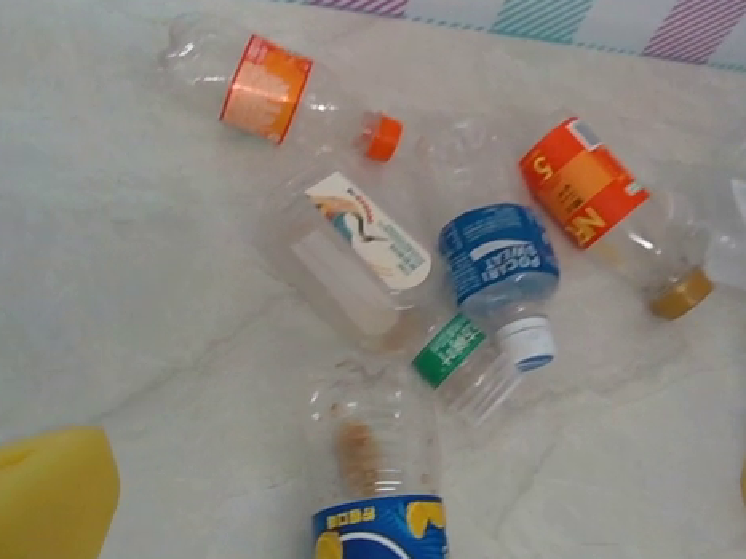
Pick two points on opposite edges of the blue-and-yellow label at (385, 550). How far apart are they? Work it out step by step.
Actual span ≈ 5.4 cm
Edge pixels: (314, 553), (447, 548)
Apparent span = sqrt((447 - 314)^2 + (553 - 548)^2) = 133 px
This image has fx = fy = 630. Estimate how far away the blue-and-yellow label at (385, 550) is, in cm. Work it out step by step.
Depth = focal length * actual span / apparent span = 630 * 5.4 / 133 = 25.6 cm
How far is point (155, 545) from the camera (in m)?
0.270
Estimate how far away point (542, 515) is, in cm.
33.1
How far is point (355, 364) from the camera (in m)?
0.346
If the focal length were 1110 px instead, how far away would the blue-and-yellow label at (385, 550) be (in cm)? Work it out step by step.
Depth = focal length * actual span / apparent span = 1110 * 5.4 / 133 = 45.1 cm
